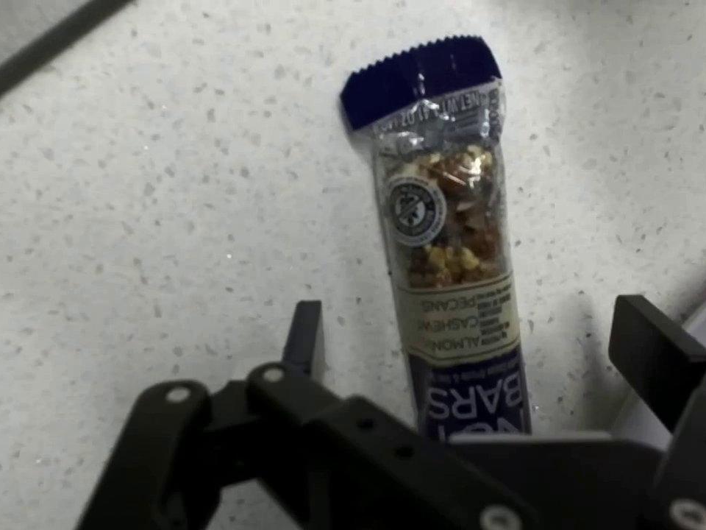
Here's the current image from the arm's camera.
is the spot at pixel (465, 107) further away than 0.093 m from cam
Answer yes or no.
Yes.
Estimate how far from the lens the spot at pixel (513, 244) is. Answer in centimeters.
The depth is 16.9 cm.
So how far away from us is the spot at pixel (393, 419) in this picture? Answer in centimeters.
9.1 cm, roughly.
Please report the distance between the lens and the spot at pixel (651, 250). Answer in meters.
0.170 m, roughly.
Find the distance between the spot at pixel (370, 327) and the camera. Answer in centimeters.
Approximately 17.4 cm.
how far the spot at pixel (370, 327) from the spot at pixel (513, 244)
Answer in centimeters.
5.3 cm or so.
